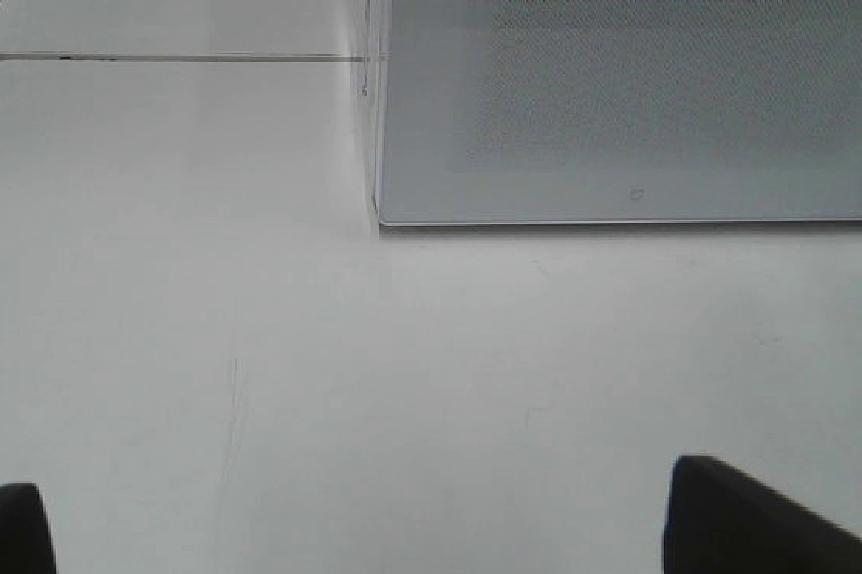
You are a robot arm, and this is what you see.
- in the cam frame, jaws up or down toward the microwave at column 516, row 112
A. down B. up
- B
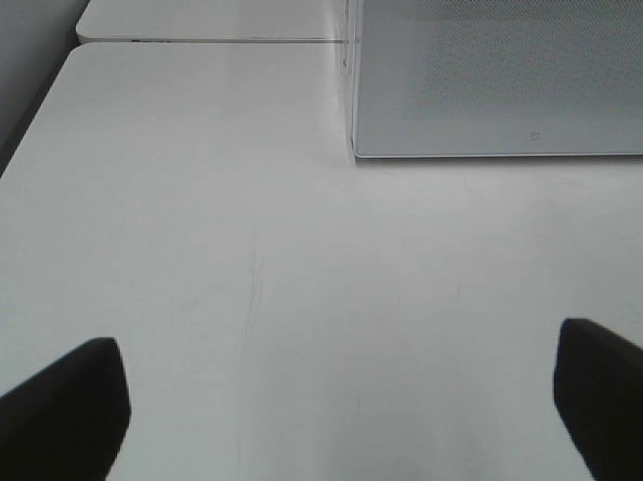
- in the cam frame, jaws up or down toward the microwave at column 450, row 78
A. down B. up
- B
